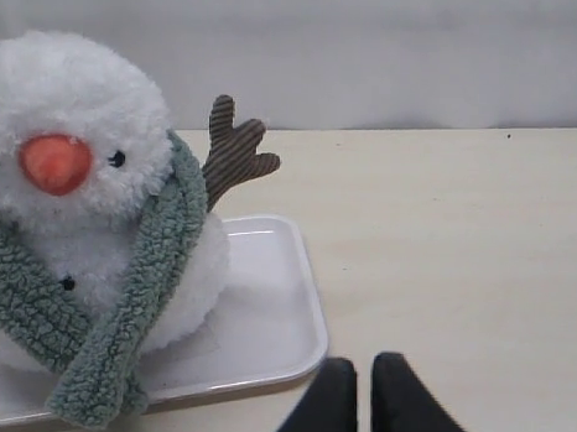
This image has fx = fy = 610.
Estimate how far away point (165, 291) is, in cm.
31.4
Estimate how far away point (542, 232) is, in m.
0.519
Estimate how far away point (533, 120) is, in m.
0.706
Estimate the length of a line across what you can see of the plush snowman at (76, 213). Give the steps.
Real size ≈ 17.5 cm
Opposite edges: (8, 365), (142, 71)
Size in pixels = √((142 - 8)² + (365 - 71)²) = 323 px
